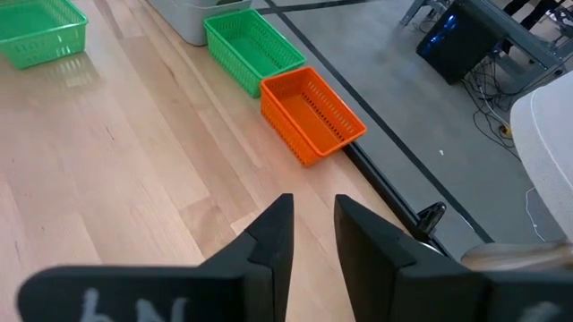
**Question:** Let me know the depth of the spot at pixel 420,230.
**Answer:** About 0.452 meters.

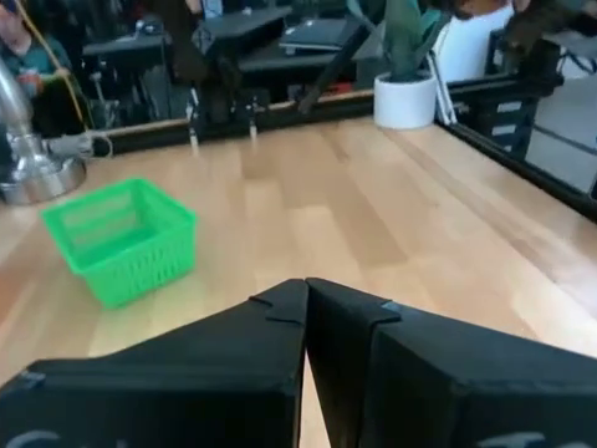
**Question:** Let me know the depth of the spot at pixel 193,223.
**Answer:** About 0.374 meters.

